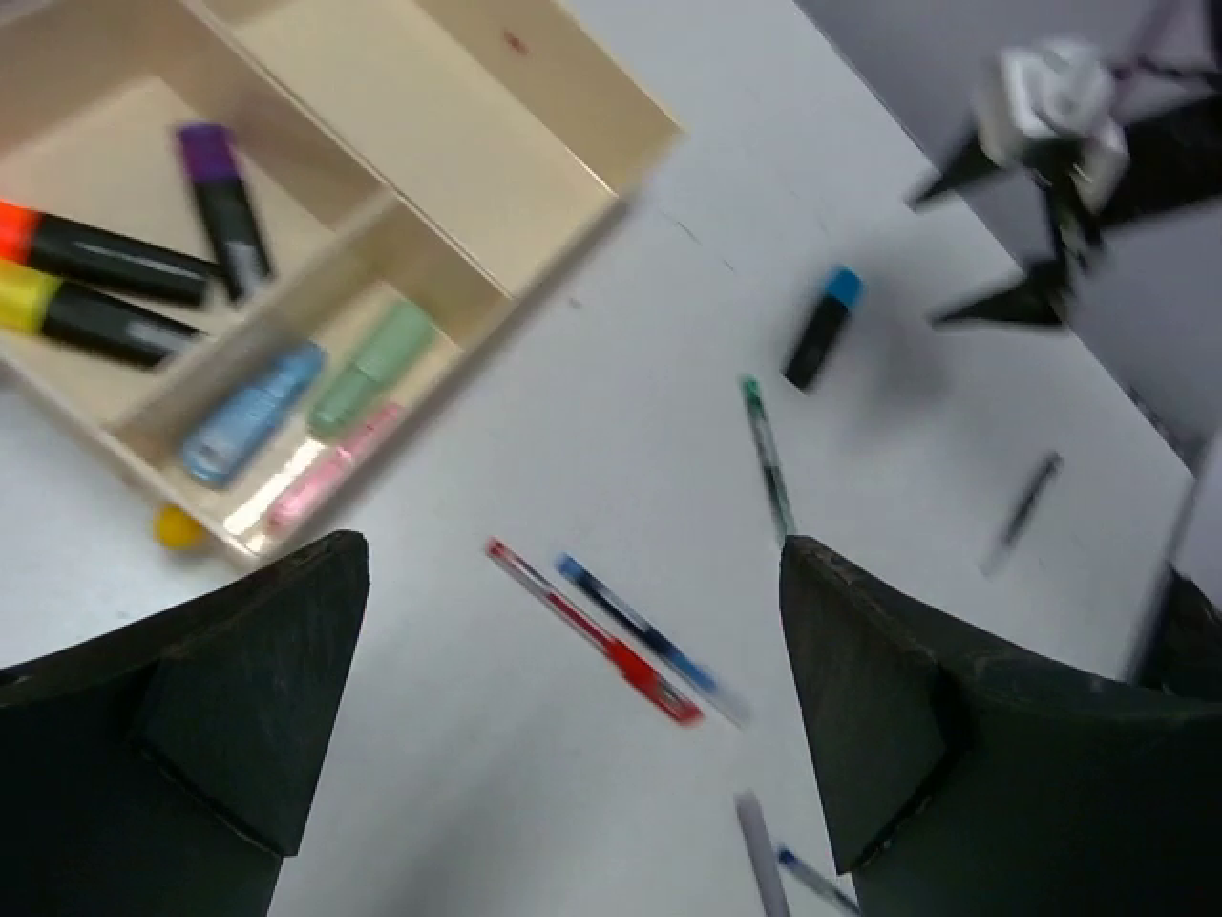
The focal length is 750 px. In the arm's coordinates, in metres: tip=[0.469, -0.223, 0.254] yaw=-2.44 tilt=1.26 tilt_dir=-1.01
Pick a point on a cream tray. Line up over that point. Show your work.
Cream tray: at (434, 148)
Spot straight below the gripper: (381, 656)
Offset right in the image ≈ -0.003 m
Offset up in the image ≈ 0.293 m
Image right, in the arm's axes = (cos(yaw), sin(yaw)) = (cos(-2.44), sin(-2.44)) = (-0.764, -0.645)
Image up, in the arm's axes = (-sin(yaw), cos(yaw)) = (0.645, -0.764)
Move = offset right × image right + offset up × image up = -0.003 × (-0.764, -0.645) + 0.293 × (0.645, -0.764) = (0.191, -0.222) m
New position = tip + move = (0.469, -0.223) + (0.191, -0.222) = (0.660, -0.445) m
Length of the move = √(0.191² + (-0.222)²) = 0.293 m
Lined up before the move (within 0.02 m)? 0.293 ≥ 0.02, so no
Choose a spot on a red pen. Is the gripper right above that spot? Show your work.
Red pen: at (634, 667)
Spot straight below the gripper: (381, 656)
Offset right in the image ≈ 0.132 m
Offset up in the image ≈ 0.001 m
Image right, in the arm's axes = (cos(yaw), sin(yaw)) = (cos(-2.44), sin(-2.44)) = (-0.764, -0.645)
Image up, in the arm's axes = (-sin(yaw), cos(yaw)) = (0.645, -0.764)
Move = offset right × image right + offset up × image up = 0.132 × (-0.764, -0.645) + 0.001 × (0.645, -0.764) = (-0.100, -0.086) m
New position = tip + move = (0.469, -0.223) + (-0.100, -0.086) = (0.369, -0.309) m
Length of the move = √((-0.100)² + (-0.086)²) = 0.132 m
Lined up (within 0.02 m)? 0.132 ≥ 0.02, so no
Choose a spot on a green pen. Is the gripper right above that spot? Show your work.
Green pen: at (405, 333)
Spot straight below the gripper: (381, 656)
Offset right in the image ≈ -0.008 m (as if seen from straight overhead; perspective puts the point's pixel right of the landing spot)
Offset up in the image ≈ 0.161 m
Image right, in the arm's axes = (cos(yaw), sin(yaw)) = (cos(-2.44), sin(-2.44)) = (-0.764, -0.645)
Image up, in the arm's axes = (-sin(yaw), cos(yaw)) = (0.645, -0.764)
Move = offset right × image right + offset up × image up = -0.008 × (-0.764, -0.645) + 0.161 × (0.645, -0.764) = (0.110, -0.118) m
New position = tip + move = (0.469, -0.223) + (0.110, -0.118) = (0.579, -0.341) m
Length of the move = √(0.110² + (-0.118)²) = 0.161 m
Lined up (within 0.02 m)? 0.161 ≥ 0.02, so no
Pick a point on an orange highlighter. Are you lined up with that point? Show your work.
Orange highlighter: at (48, 243)
Spot straight below the gripper: (381, 656)
Offset right in the image ≈ -0.167 m
Offset up in the image ≈ 0.167 m
Image right, in the arm's axes = (cos(yaw), sin(yaw)) = (cos(-2.44), sin(-2.44)) = (-0.764, -0.645)
Image up, in the arm's axes = (-sin(yaw), cos(yaw)) = (0.645, -0.764)
Move = offset right × image right + offset up × image up = -0.167 × (-0.764, -0.645) + 0.167 × (0.645, -0.764) = (0.235, -0.020) m
New position = tip + move = (0.469, -0.223) + (0.235, -0.020) = (0.704, -0.243) m
Length of the move = √(0.235² + (-0.020)²) = 0.236 m
Lined up (within 0.02 m)? 0.236 ≥ 0.02, so no
